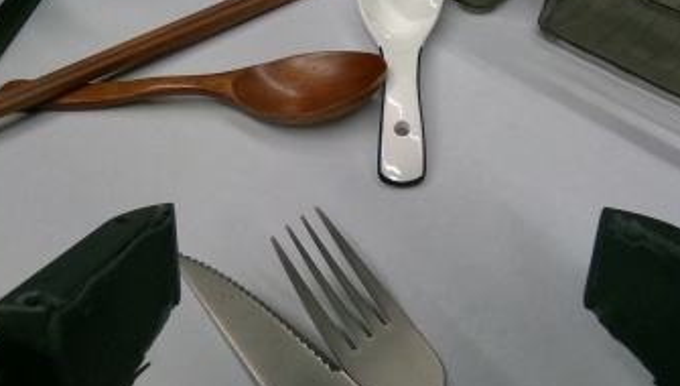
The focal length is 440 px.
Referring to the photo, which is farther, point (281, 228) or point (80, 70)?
point (80, 70)

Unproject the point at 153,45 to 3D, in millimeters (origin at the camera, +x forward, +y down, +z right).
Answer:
(211, -71, -91)

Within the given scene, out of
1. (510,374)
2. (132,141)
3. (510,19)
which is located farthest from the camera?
(510,19)

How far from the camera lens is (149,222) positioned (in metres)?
0.072

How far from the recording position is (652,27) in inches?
6.55

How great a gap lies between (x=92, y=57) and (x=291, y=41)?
9.4 cm

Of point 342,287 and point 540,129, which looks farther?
point 540,129

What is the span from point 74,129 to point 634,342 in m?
0.214

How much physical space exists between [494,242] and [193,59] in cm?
16.4

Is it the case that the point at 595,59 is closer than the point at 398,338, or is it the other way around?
the point at 398,338

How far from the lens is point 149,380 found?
12.7 cm

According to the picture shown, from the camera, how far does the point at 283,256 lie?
146 mm

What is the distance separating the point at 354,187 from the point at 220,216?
0.163 ft

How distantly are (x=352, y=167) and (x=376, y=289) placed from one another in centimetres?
5.1

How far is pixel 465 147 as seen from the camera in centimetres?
16.9

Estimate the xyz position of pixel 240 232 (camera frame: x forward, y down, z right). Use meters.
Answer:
(0.155, 0.014, -0.035)

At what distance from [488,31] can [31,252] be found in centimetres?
21.4

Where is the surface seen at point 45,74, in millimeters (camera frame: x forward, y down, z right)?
(223, -61, -151)

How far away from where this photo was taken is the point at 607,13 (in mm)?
177

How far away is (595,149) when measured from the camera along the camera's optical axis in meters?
0.163

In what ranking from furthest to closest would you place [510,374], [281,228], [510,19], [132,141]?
[510,19], [132,141], [281,228], [510,374]

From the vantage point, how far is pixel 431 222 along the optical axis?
151 mm

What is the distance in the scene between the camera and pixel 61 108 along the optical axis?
20.1cm
